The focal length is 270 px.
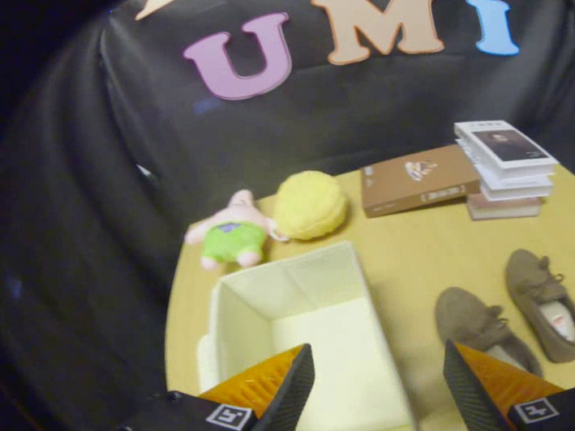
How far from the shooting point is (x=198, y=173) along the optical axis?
902 millimetres

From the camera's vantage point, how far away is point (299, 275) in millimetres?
348

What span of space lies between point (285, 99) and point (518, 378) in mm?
836

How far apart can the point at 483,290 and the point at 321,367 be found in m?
0.299

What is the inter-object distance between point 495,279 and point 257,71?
2.724 feet

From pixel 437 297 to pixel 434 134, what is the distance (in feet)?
2.167

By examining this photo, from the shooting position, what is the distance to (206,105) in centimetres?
74.0

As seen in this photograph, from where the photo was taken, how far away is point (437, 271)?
39.0cm

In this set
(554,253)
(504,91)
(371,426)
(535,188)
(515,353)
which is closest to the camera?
(515,353)

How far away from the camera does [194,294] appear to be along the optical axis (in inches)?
23.96

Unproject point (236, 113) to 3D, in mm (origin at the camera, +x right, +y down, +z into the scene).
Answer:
(-182, -356, 765)

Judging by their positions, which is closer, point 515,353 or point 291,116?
point 515,353

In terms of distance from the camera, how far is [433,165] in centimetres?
53.3

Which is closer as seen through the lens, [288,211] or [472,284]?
[472,284]

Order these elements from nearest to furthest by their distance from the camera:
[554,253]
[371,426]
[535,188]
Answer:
[371,426] → [554,253] → [535,188]

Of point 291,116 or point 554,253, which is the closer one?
point 554,253

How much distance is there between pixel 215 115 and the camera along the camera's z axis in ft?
2.509

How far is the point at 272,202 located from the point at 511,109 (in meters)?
0.878

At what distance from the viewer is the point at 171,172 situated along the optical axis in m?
0.889

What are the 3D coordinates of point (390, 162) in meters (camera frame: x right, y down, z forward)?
(0.250, -0.160, 0.625)

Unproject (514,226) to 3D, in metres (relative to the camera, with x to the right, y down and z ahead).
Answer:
(0.443, 0.012, 0.387)

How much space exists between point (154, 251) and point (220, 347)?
2.784ft

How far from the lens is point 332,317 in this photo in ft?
1.262
